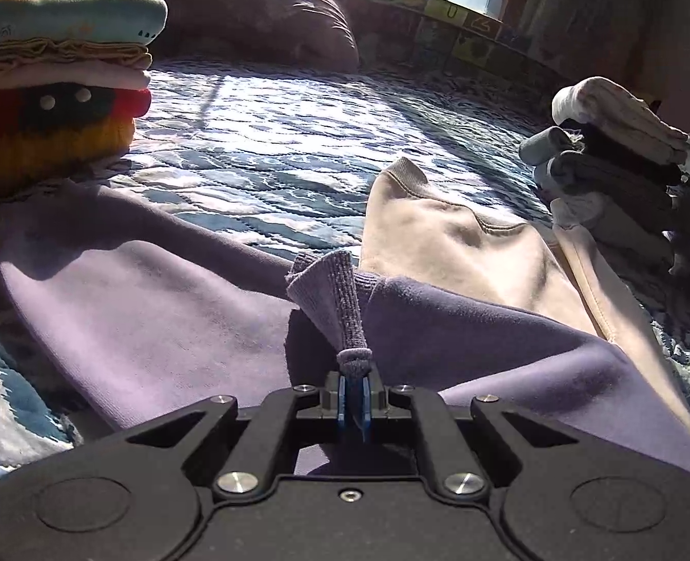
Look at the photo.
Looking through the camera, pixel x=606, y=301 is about 269 mm away.
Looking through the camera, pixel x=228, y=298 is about 187 mm away.
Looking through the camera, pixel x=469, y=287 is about 225 mm away.
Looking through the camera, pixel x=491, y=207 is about 398 mm away.
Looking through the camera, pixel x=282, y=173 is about 334 mm away.
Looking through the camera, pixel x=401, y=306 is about 164 mm away.
